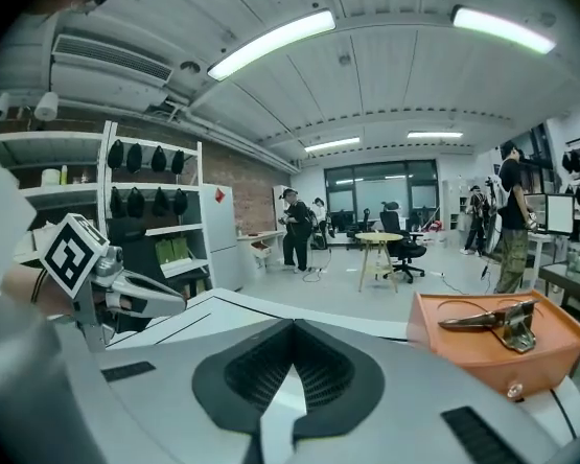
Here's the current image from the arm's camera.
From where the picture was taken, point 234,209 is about 3.03 metres away.
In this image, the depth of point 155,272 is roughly 0.97 metres.
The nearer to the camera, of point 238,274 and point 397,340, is point 397,340.
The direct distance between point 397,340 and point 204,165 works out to 3.10 metres.
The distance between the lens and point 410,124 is 2.60 metres.
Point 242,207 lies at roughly 3.26 metres from the camera.
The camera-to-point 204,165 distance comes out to 2.45 metres.
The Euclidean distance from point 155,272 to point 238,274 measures 1.35 metres.
